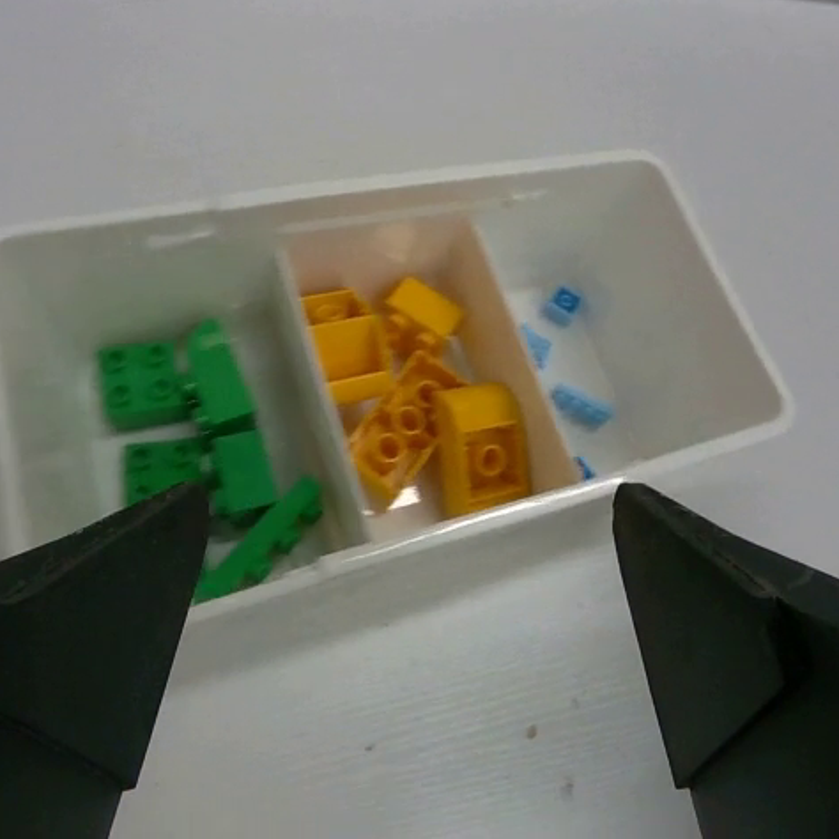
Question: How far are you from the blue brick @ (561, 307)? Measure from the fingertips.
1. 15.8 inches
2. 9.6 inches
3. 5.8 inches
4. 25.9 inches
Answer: 2

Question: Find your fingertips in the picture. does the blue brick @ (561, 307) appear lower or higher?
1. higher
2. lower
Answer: 1

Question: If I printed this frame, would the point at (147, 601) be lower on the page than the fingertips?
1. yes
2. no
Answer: 1

